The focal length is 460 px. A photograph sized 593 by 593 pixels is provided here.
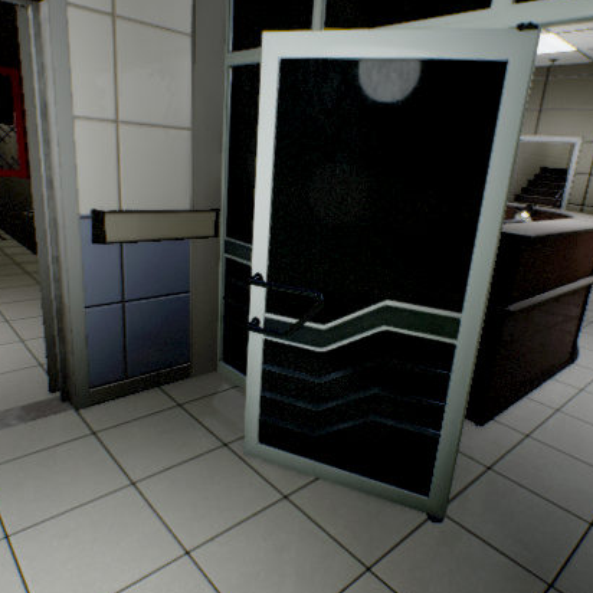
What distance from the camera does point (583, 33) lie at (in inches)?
224

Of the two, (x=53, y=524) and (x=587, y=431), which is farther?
(x=587, y=431)

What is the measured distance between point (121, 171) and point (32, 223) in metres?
4.30

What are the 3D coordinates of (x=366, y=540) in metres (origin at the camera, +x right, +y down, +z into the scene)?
(0.29, 1.02, 1.93)

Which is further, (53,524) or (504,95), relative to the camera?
(53,524)

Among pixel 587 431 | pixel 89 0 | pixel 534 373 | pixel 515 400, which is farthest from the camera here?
pixel 534 373

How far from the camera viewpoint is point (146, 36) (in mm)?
2438

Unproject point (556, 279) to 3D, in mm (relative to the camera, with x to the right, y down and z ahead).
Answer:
(1785, -115, 3098)

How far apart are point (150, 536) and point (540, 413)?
250 centimetres

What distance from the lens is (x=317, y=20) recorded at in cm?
215

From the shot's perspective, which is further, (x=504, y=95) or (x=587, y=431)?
(x=587, y=431)

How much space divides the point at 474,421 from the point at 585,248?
63.8 inches

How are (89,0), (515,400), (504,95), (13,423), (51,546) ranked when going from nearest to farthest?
(504,95) < (51,546) < (89,0) < (13,423) < (515,400)

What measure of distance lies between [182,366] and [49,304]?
2.91ft

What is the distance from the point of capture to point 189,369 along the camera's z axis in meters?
3.17

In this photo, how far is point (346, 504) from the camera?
2120 mm

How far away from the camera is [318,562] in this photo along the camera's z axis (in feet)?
5.94

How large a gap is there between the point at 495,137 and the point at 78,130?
6.46ft

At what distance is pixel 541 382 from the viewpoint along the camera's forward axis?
3.40 m

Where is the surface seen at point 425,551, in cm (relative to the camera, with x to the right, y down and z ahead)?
(53, 105, 189)

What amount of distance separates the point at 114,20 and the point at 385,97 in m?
1.51

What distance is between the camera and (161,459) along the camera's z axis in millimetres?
2344

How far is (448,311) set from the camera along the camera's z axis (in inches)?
71.8
